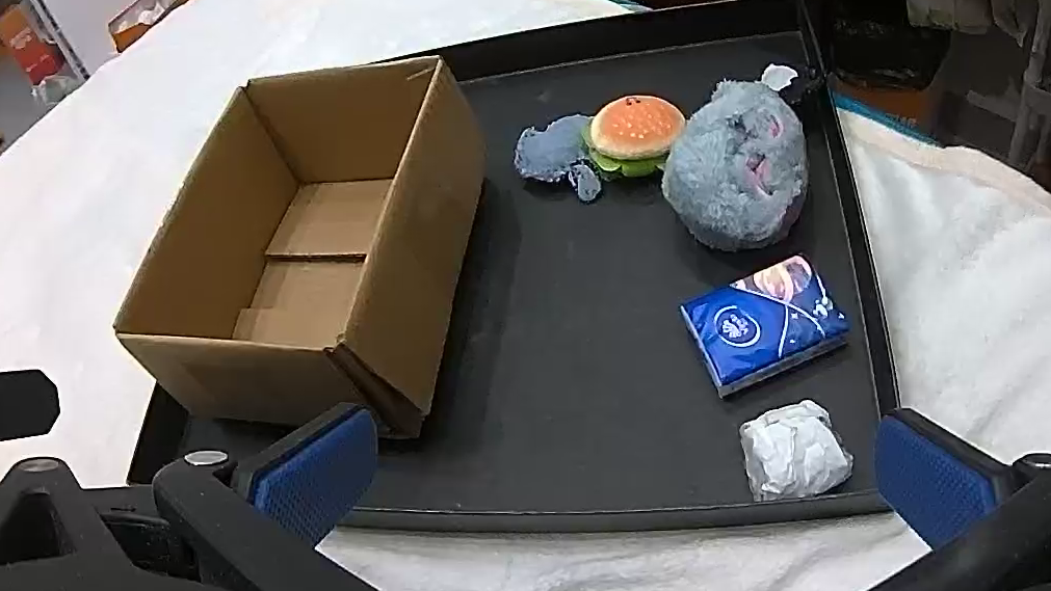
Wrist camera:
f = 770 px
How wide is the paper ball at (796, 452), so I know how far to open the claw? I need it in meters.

Approx. 0.043 meters

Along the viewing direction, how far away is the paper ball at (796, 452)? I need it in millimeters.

Approx. 320 millimeters

